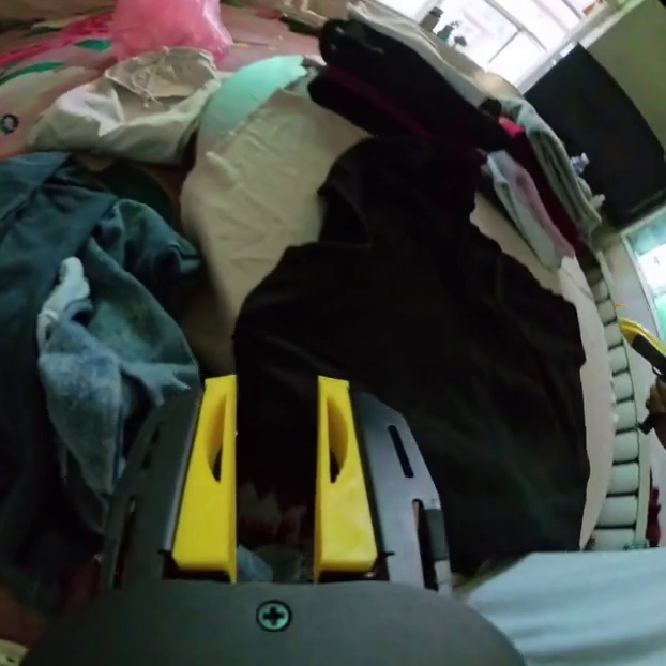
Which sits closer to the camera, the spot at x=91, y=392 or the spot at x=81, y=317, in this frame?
the spot at x=91, y=392
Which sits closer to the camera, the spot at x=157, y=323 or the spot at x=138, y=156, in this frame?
the spot at x=157, y=323
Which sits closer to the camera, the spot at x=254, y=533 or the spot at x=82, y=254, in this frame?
the spot at x=82, y=254
